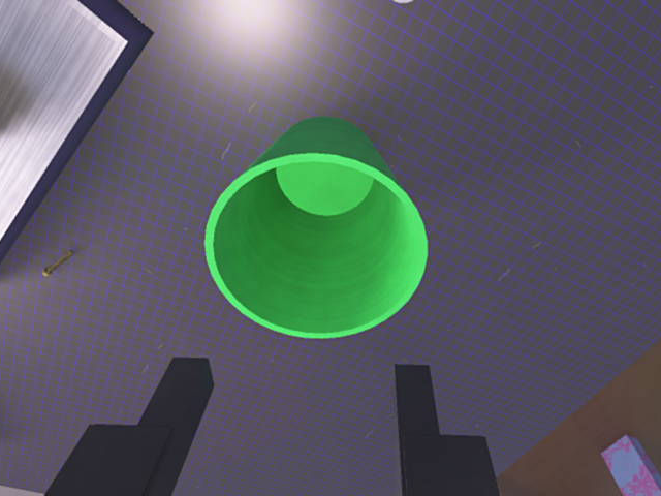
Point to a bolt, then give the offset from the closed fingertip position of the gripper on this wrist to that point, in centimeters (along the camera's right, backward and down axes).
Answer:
(57, 264), offset (-16.6, -16.0, -2.8)

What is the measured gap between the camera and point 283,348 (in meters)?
0.336

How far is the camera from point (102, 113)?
243 millimetres

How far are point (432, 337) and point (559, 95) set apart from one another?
0.614 ft

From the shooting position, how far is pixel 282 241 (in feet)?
0.777

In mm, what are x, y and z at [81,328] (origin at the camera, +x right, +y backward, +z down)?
(-178, -328, 58)

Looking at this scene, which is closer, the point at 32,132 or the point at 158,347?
the point at 32,132

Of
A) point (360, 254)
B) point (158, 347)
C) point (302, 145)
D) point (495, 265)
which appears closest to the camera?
point (302, 145)

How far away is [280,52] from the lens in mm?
222

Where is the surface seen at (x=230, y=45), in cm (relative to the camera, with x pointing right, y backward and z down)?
(-4.9, -22.2, -10.1)

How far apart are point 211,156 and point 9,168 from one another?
112 millimetres

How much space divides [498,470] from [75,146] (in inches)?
17.74

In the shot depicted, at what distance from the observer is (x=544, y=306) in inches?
12.12

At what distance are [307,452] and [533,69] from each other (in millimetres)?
365

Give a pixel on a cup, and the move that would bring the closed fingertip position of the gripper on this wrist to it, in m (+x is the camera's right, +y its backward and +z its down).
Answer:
[317, 235], offset (0.001, -0.120, -0.045)

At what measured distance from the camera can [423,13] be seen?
210 mm

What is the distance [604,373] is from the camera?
1.133 ft

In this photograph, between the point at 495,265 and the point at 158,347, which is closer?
the point at 495,265

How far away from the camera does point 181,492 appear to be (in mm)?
448
